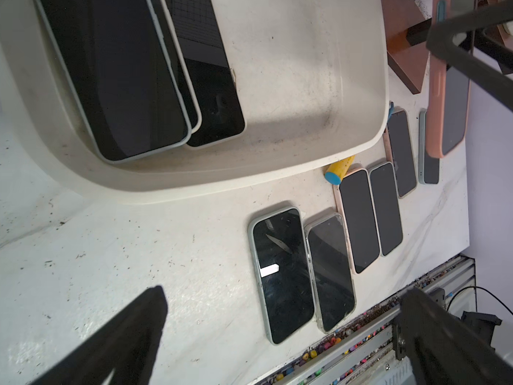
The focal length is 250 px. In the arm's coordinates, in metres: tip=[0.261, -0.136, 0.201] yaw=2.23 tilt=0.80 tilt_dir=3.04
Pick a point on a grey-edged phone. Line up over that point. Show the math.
Grey-edged phone: at (383, 181)
Where the gripper would land: (177, 230)
Offset right in the image: about 0.338 m
Offset up in the image: about 0.047 m
Image right, in the arm's axes = (cos(yaw), sin(yaw)) = (cos(2.23), sin(2.23)) = (-0.612, 0.790)
Image up, in the arm's axes = (-sin(yaw), cos(yaw)) = (-0.790, -0.612)
Move = offset right * image right + offset up * image up = 0.338 * (-0.612, 0.790) + 0.047 * (-0.790, -0.612) = (-0.244, 0.238) m
Goal = tip + move = (0.261, -0.136) + (-0.244, 0.238) = (0.017, 0.102) m
Length of the move = sqrt((-0.244)^2 + 0.238^2) = 0.341 m
Lined up before moving (within 0.02 m)? 0.341 >= 0.02, so no
